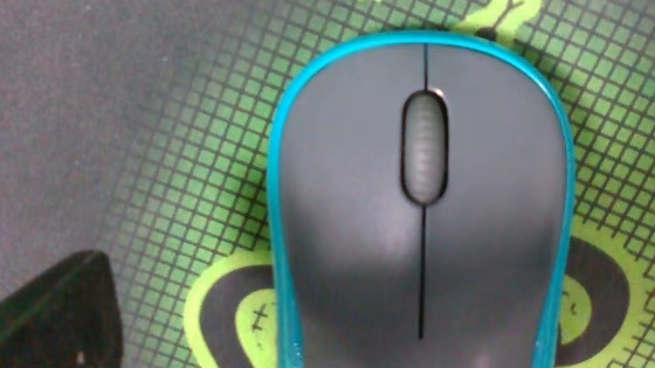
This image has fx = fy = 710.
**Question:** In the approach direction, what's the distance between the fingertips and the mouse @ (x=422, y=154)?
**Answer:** 11 millimetres

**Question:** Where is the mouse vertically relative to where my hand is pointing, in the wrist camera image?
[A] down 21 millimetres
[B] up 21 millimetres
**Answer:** B

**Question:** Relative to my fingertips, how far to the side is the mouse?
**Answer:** Right 4 millimetres

